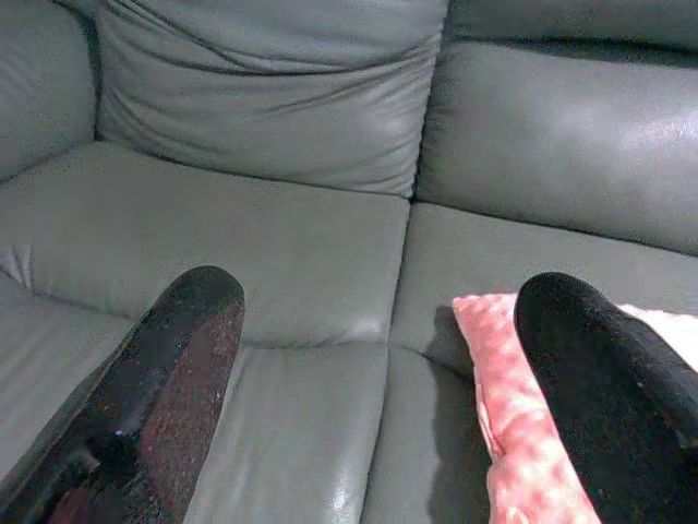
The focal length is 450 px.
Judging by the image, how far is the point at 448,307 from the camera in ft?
1.672

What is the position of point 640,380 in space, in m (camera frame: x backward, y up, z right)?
(-0.065, -0.017, 0.041)

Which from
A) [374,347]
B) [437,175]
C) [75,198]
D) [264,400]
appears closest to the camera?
[264,400]

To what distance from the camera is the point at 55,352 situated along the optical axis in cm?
40.9

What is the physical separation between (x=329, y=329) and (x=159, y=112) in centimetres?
41.5

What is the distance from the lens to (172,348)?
6.8 centimetres

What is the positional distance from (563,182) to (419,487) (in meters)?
0.469

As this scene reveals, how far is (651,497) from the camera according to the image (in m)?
0.062

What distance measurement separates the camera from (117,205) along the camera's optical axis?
1.851 ft

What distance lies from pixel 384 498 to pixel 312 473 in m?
0.059

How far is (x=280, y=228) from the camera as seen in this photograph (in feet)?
1.889

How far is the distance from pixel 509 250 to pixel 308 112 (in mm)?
339

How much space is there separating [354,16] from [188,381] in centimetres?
61.4

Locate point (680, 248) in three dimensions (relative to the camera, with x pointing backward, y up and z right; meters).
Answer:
(-0.636, 0.023, 0.462)

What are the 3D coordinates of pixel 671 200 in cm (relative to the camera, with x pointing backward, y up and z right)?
(-61.5, 8.8, 43.5)

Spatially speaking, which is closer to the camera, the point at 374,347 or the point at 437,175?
the point at 374,347

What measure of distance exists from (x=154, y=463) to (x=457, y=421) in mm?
374

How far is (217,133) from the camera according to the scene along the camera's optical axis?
0.636m

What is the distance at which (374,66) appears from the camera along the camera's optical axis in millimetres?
629

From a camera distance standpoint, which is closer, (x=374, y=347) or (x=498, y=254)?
(x=374, y=347)

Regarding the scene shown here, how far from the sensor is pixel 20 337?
0.415 meters

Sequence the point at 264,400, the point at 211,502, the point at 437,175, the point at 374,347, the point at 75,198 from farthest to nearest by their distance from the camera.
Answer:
the point at 437,175 > the point at 75,198 > the point at 374,347 > the point at 264,400 > the point at 211,502

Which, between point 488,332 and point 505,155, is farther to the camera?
point 505,155
